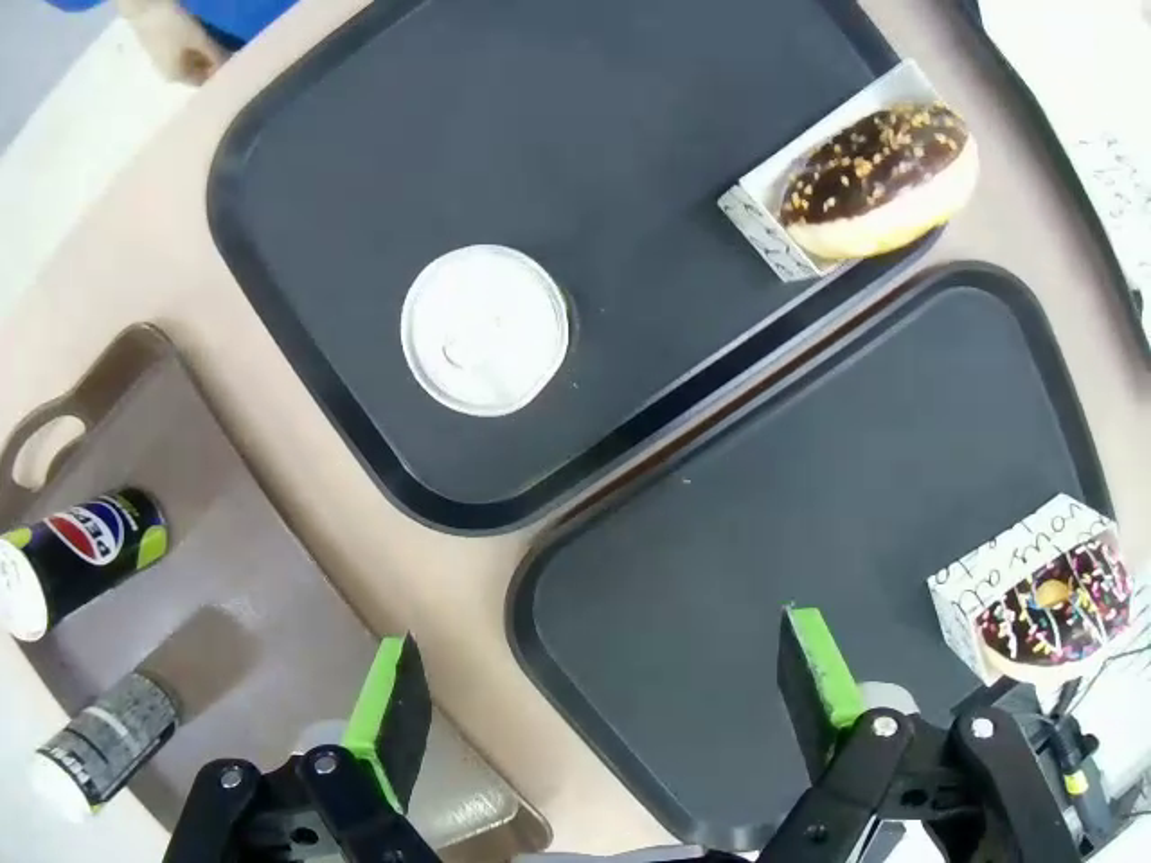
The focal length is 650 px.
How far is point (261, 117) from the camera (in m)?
0.286
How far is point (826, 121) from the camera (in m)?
0.248
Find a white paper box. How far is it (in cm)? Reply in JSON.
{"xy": [882, 175], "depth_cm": 20.6}
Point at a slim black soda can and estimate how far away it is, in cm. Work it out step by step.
Position in the image: (488, 328)
Edge pixels: (485, 245), (485, 416)
Size in pixels = 416 − 245 = 171 px
True size ≈ 5.2 cm
Depth = focal length × true size / size in pixels = 650 × 5.2 / 171 = 19.8 cm
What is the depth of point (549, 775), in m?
0.358
